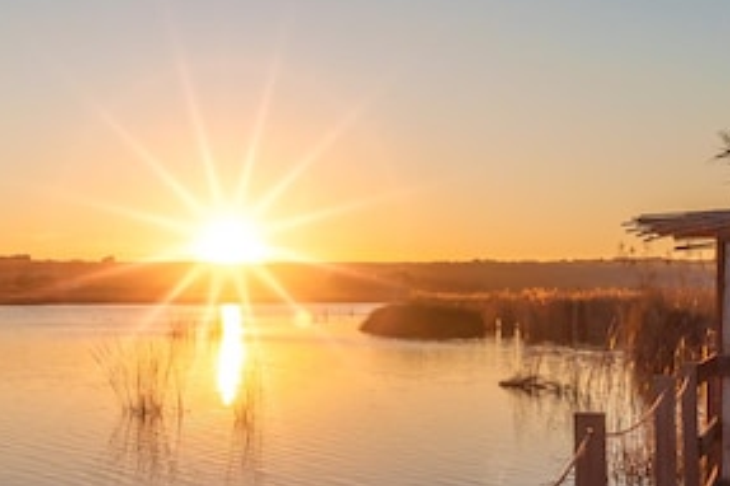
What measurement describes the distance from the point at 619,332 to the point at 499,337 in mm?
11031

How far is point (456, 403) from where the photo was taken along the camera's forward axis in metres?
25.2

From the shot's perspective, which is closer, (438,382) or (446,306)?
(438,382)

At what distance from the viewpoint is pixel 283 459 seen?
59.9 feet

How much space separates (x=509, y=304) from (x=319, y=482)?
96.8 ft

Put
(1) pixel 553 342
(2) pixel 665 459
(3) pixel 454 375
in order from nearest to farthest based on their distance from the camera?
(2) pixel 665 459
(3) pixel 454 375
(1) pixel 553 342

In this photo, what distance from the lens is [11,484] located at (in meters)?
16.0

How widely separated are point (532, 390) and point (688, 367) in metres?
16.7

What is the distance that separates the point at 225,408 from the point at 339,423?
349 centimetres

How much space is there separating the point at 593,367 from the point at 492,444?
10.5 metres

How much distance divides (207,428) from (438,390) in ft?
24.9

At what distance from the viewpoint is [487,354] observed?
37595 millimetres

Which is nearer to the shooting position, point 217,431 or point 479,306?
point 217,431

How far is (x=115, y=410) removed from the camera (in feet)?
79.2

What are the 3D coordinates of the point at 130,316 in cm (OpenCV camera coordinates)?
(-1452, 459, 7237)

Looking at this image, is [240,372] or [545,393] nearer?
[545,393]

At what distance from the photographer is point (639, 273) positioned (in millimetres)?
25192

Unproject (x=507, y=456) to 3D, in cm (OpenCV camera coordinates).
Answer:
(224, 338, 1876)

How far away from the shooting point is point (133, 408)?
23021 mm

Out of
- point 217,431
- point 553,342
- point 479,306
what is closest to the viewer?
point 217,431

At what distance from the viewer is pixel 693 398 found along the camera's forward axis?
32.8 feet

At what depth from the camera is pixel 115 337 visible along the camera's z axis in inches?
1884

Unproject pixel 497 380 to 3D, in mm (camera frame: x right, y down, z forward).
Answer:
(3276, 3438, 29655)
